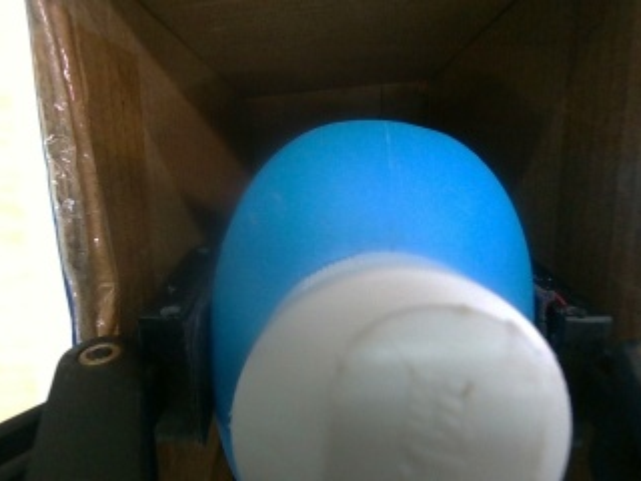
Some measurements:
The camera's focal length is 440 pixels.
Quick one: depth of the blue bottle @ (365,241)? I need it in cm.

7.3

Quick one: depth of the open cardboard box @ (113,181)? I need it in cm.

7.7

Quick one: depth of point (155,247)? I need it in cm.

8.1

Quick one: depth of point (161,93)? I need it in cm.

10.3

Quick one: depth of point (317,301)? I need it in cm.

6.2

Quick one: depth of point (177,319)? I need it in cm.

7.1

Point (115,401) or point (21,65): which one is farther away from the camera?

point (21,65)

